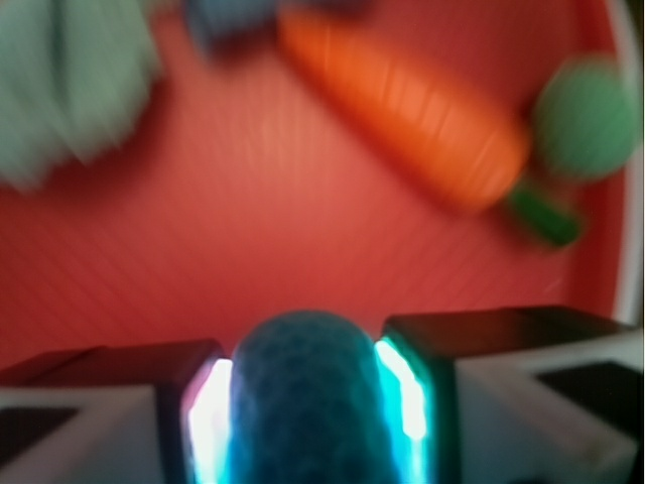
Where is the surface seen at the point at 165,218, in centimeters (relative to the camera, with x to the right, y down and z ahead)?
(-5.2, -1.0, 12.1)

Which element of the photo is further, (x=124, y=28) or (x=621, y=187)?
(x=621, y=187)

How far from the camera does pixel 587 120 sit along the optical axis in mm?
101

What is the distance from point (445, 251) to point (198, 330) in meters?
0.102

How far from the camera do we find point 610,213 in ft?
0.405

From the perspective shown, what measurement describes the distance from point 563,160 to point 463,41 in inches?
2.24

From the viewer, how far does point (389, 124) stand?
109mm

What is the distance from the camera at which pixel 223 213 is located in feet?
0.401

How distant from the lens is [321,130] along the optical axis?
0.120 meters

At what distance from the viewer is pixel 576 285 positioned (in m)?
0.136

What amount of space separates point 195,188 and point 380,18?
90 mm

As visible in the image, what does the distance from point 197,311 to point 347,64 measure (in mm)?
102

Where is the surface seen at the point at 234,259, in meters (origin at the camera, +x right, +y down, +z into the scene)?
(-0.027, 0.005, 0.125)

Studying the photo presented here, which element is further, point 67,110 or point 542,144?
point 542,144

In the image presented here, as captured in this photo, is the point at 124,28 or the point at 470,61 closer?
the point at 124,28

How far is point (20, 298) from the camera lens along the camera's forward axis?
12.1cm

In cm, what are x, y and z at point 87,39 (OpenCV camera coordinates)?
(-6.9, -6.5, 9.6)

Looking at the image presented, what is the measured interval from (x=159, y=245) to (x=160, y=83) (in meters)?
0.058

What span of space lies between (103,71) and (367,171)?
0.307ft

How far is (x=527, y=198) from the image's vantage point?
0.370ft

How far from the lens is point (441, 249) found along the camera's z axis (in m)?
0.131
